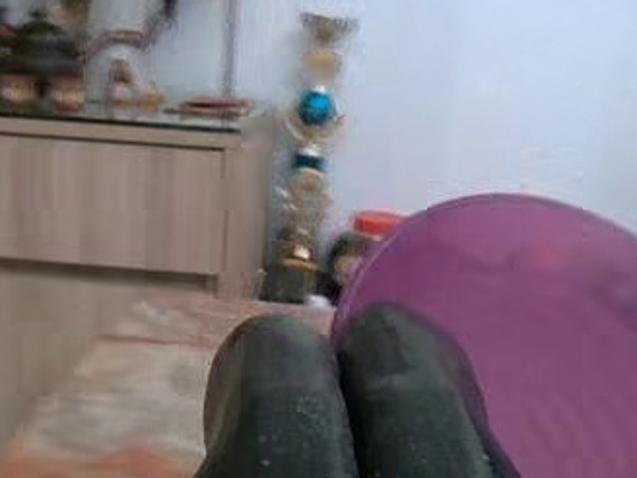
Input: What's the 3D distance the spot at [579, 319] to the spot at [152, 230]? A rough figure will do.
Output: Approximately 816 mm
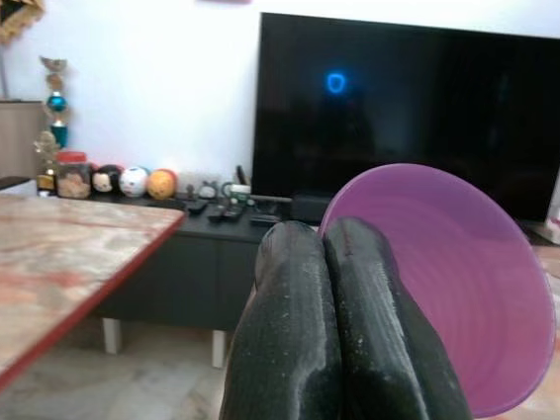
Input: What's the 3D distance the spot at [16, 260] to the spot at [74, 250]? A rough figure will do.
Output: Approximately 82 mm
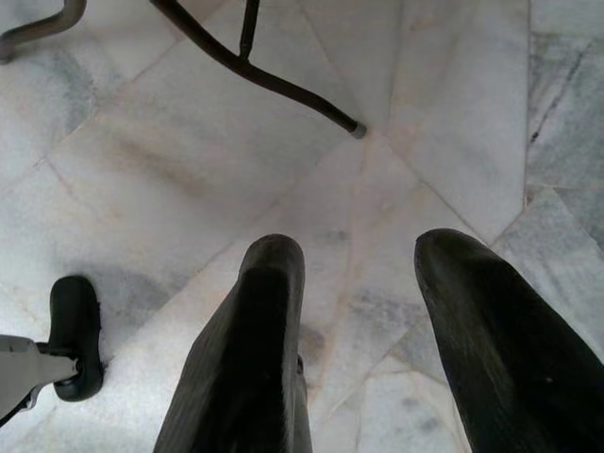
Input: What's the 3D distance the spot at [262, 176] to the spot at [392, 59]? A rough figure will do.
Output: Approximately 306 mm
